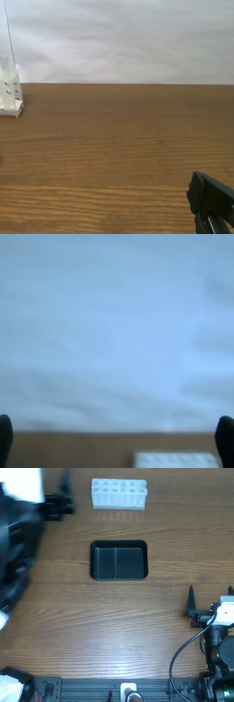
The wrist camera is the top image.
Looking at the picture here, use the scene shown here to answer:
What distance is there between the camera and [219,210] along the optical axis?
0.083 meters

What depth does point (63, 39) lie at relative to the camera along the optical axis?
55.9 cm

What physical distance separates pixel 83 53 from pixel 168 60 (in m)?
0.243

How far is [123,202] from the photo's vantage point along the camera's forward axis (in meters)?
0.298

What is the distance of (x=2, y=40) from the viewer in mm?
535

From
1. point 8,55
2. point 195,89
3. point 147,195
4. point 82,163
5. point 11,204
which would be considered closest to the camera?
point 11,204

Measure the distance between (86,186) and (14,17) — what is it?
46.3cm

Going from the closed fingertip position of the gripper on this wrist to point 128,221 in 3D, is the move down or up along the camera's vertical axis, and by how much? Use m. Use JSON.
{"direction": "down", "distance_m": 0.102}

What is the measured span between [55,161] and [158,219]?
179 millimetres

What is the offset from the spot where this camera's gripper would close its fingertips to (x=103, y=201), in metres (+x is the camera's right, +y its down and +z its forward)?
(-0.004, 0.086, 0.196)

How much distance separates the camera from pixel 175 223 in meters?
0.281

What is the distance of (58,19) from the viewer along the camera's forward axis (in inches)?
20.96

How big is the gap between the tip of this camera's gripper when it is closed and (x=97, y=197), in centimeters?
21.8

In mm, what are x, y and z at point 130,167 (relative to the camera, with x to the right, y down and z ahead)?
(22, 83, 357)

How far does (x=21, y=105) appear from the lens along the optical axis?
18.78 inches

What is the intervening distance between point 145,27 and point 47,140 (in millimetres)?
392

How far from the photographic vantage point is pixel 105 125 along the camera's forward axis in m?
0.454

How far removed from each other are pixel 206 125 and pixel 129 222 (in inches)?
11.72

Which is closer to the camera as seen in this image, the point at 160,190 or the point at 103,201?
the point at 103,201

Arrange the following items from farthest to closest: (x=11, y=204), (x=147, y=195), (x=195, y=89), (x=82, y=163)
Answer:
(x=195, y=89), (x=82, y=163), (x=147, y=195), (x=11, y=204)

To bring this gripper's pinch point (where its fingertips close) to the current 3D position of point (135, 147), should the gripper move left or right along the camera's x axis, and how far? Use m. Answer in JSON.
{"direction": "right", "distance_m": 0.047}

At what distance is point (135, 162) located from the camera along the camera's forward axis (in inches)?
14.53

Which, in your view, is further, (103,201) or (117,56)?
(117,56)

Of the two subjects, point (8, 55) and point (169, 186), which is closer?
point (169, 186)

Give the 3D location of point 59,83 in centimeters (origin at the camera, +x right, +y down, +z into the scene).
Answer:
(-17.3, -10.2, 62.2)

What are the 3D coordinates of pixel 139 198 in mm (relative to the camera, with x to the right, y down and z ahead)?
(32, 115, 308)

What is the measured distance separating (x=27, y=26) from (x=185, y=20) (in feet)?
1.350
